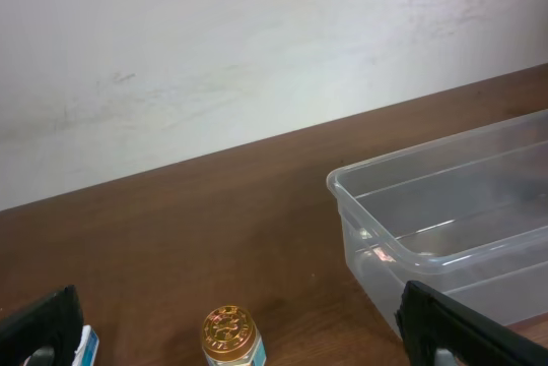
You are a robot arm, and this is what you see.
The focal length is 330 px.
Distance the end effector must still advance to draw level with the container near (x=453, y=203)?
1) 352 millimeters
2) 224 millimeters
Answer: 2
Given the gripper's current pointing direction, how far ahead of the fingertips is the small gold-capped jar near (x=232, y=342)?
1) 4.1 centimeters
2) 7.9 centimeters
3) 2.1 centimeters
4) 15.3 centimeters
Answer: 2
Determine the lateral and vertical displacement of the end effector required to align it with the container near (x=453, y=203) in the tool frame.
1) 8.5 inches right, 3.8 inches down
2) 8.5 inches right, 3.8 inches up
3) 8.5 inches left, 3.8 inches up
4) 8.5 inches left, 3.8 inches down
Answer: 1
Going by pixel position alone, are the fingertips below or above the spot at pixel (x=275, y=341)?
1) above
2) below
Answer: 1
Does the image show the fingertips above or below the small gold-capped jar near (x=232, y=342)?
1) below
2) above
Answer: 2
